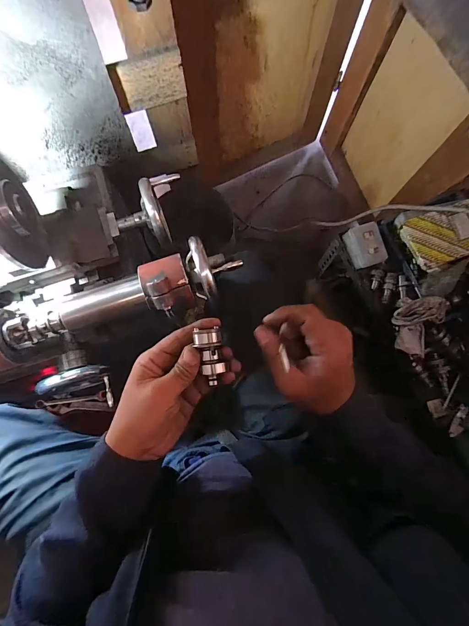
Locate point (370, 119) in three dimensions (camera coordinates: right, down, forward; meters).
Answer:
(0.444, -0.630, 0.999)

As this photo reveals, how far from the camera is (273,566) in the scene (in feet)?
0.768

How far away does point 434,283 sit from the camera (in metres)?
0.605

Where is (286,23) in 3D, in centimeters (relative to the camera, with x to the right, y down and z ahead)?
(14.1, -77.7, 82.2)

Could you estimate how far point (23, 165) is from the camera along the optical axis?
0.703m

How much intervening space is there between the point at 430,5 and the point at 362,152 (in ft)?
2.016

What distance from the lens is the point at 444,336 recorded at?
0.620 meters

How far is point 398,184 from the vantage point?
3.293 feet

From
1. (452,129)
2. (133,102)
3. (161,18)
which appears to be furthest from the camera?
(452,129)

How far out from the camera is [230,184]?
4.228ft

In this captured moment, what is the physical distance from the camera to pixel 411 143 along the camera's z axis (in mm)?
891

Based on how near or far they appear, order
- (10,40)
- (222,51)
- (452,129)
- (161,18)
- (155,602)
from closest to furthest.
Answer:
(155,602)
(10,40)
(161,18)
(452,129)
(222,51)

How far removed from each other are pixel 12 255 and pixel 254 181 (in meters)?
1.096

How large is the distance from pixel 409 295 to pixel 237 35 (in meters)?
0.773

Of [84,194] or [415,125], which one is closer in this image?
[84,194]

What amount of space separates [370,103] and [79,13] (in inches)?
33.73

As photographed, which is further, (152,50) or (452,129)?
(452,129)

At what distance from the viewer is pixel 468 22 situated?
472 millimetres

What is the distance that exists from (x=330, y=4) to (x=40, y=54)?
75.0 cm

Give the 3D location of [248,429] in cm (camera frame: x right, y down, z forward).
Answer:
(2.4, 19.6, 51.5)

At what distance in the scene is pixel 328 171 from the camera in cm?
128.6

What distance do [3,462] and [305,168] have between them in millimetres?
1394
